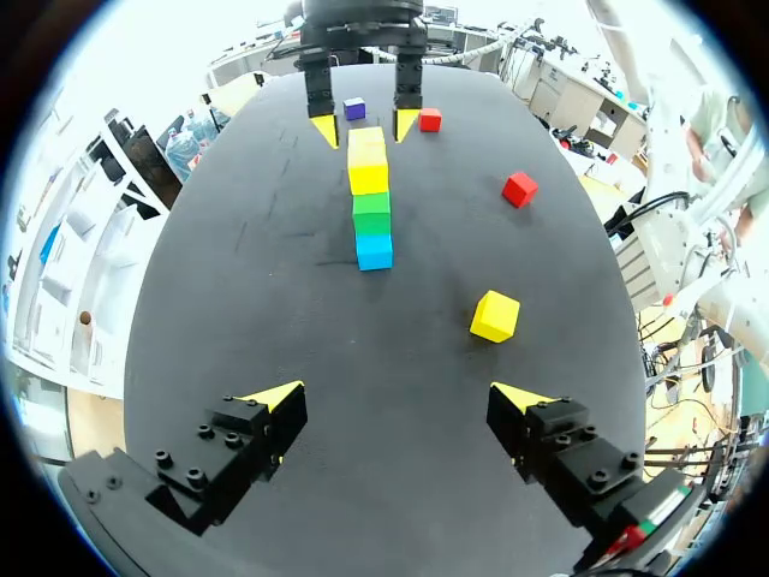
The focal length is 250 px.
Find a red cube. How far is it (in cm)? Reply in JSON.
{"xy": [519, 191], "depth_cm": 25.8}
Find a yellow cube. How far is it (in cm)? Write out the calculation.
Pixel: (495, 319)
Endpoints: (488, 340), (504, 294)
Span in pixels = √((504 - 488)² + (340 - 294)²) = 49 px
Real span ≈ 4.1 cm
Depth = focal length × real span / span in pixels = 250 × 4.1 / 49 = 20.9 cm
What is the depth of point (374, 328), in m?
0.217
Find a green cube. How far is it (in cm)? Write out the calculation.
Pixel: (369, 207)
Endpoints: (353, 213), (389, 213)
Span in pixels = 389 - 353 = 36 px
Real span ≈ 2.8 cm
Depth = focal length × real span / span in pixels = 250 × 2.8 / 36 = 19.4 cm
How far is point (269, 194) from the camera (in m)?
0.279
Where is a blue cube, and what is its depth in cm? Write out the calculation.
Pixel: (373, 247)
Endpoints: (357, 252), (392, 252)
Span in pixels = 392 - 357 = 35 px
Real span ≈ 3.0 cm
Depth = focal length × real span / span in pixels = 250 × 3.0 / 35 = 21.4 cm
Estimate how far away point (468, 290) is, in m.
0.233
